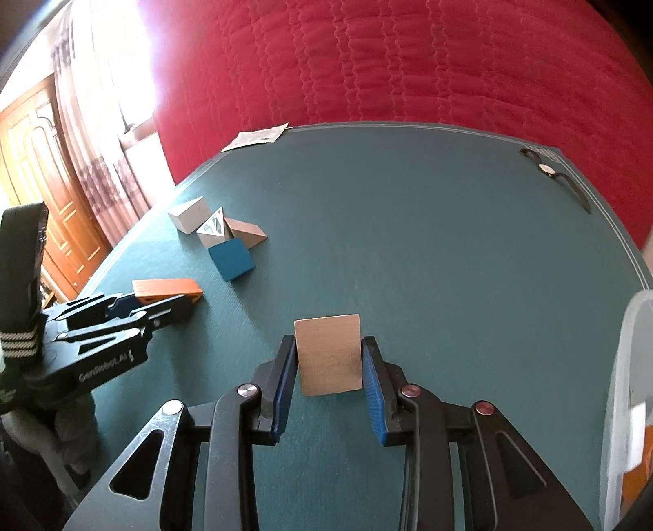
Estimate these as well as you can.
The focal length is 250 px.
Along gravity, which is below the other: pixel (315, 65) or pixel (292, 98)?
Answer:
pixel (292, 98)
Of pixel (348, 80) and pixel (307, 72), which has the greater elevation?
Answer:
pixel (307, 72)
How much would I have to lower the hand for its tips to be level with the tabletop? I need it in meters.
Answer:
0.019
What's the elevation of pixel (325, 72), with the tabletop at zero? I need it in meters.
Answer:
0.125
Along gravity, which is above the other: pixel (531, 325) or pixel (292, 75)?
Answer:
pixel (292, 75)
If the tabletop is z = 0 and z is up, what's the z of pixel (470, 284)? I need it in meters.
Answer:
0.000
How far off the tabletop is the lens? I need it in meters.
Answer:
0.138
